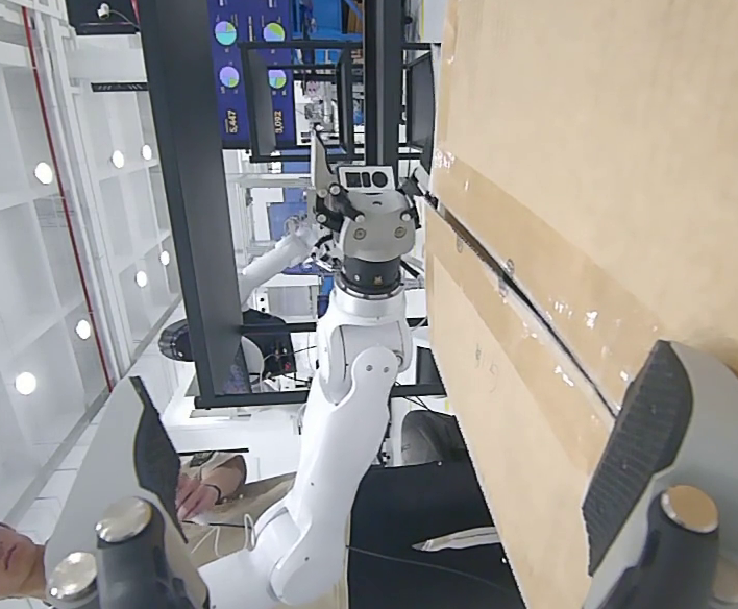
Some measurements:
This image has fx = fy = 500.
Report the depth value at the surface at column 28, row 516. Reply in plain English.
Looks like 431.0cm.
Report the depth value at the surface at column 516, row 606. Reply in plain English.
Looks like 81.5cm.
Report the depth value at the surface at column 350, row 382. Reply in plain English.
Looks like 54.9cm.
Report the depth value at the surface at column 657, row 41. Reply in plain English.
Looks like 10.5cm.
Report the depth value at the surface at column 566, row 356. Reply in plain English.
Looks like 15.6cm.
Report the depth value at the surface at column 721, row 421. Reply in plain English.
Looks like 7.4cm.
Could you estimate how far the surface at column 55, row 298 is from the camera? Reply in plain English.
Approximately 540.2cm.
